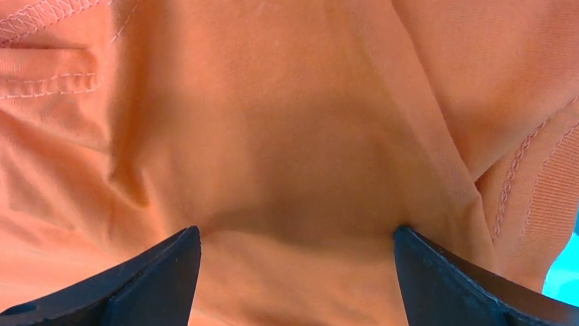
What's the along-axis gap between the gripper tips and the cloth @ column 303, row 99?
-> 17mm
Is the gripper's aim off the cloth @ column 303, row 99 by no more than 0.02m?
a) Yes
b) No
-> b)
